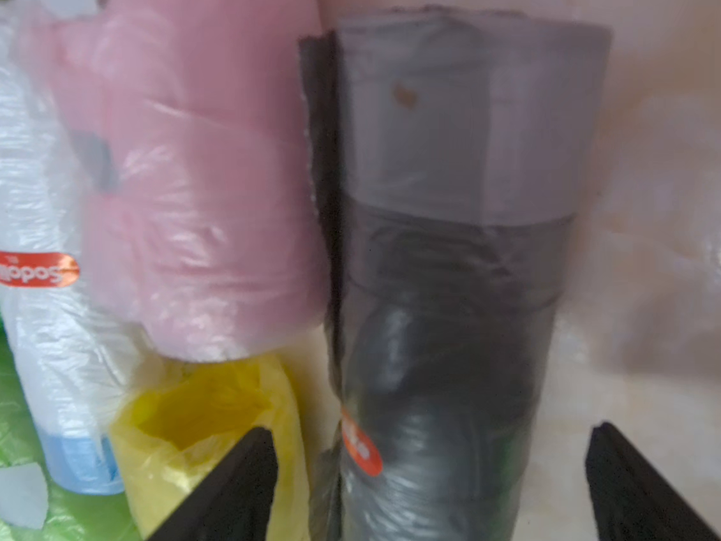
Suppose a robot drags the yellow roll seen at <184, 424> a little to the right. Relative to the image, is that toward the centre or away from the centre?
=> Toward the centre.
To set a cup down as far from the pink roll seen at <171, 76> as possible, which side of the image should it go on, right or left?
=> Right.
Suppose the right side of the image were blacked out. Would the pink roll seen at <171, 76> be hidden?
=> No.
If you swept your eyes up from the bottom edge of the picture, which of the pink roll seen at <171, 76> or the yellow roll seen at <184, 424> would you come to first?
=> The yellow roll.
